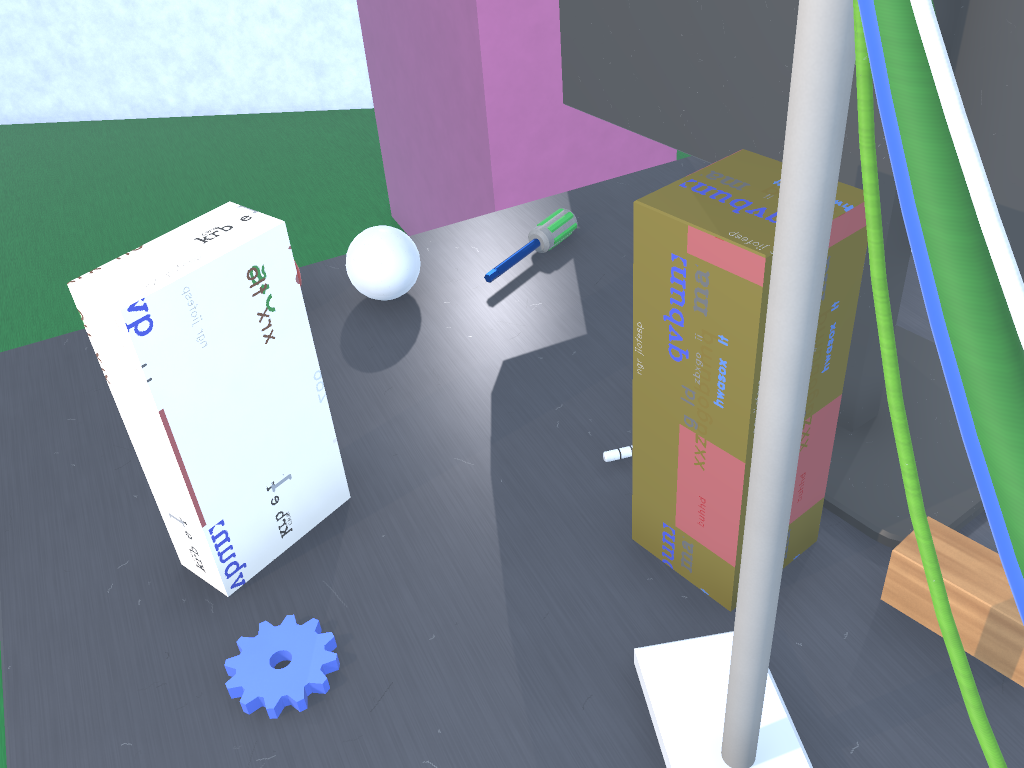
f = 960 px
the box located at 219,388 depth from viewpoint (centimeters): 46.4
camera-to-gear located at 285,681 distance (centimeters): 46.2
depth order the screwdriver located at 539,240 vs the spot at pixel 1016,231 - farther: screwdriver located at 539,240
est. distance the screwdriver located at 539,240 to the box located at 219,388 (centimeters): 37.3
depth at the spot at pixel 811,409 (centimeters): 44.4
viewer distance to the spot at pixel 389,636 (centimeters): 48.9
